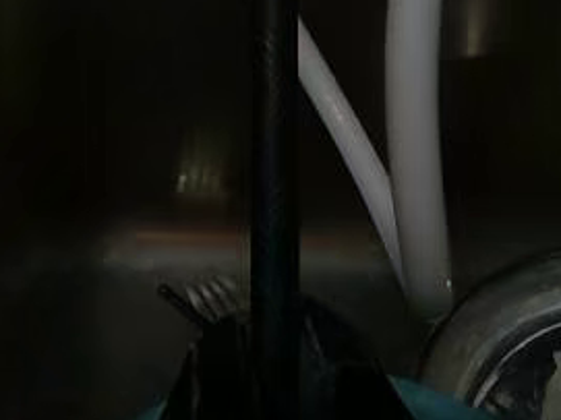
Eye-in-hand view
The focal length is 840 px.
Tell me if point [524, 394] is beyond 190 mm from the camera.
yes

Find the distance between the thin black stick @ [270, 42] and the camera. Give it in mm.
98

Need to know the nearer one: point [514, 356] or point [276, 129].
point [276, 129]

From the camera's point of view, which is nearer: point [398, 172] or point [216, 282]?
point [398, 172]

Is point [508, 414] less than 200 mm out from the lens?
no

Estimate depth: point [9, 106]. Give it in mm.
285

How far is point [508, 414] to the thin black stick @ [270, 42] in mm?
255

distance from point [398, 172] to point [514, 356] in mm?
193

